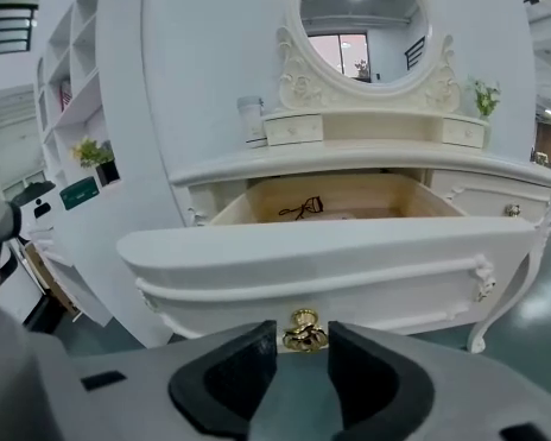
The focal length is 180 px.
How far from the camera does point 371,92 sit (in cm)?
48.2

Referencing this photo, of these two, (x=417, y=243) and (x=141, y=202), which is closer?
(x=417, y=243)

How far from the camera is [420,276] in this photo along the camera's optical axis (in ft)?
0.316

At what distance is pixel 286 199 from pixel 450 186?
327 millimetres

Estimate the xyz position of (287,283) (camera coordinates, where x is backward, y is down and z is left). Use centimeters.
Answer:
(-10.9, 4.0, -0.7)

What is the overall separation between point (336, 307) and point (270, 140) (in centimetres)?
54.7

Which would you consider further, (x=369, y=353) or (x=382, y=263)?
(x=382, y=263)

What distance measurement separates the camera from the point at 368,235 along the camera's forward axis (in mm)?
101

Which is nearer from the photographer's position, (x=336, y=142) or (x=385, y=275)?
(x=385, y=275)

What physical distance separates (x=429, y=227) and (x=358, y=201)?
276 millimetres

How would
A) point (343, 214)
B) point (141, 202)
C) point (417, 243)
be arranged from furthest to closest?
point (141, 202)
point (343, 214)
point (417, 243)

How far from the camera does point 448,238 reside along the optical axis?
0.089 metres

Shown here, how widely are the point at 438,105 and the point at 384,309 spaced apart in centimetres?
75.4

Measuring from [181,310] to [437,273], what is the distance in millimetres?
198

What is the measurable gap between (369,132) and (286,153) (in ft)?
1.377

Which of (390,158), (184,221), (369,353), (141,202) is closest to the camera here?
(369,353)

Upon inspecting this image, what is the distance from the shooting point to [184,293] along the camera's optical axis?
0.117 metres

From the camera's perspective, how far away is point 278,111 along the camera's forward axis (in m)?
0.600

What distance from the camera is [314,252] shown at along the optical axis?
102mm

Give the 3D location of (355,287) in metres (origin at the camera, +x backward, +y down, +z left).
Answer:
(-0.104, 0.044, -0.052)

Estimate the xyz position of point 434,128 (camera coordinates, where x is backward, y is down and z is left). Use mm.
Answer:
(-412, -311, -496)

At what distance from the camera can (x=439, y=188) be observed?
0.237 metres

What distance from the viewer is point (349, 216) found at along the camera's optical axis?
1.103ft
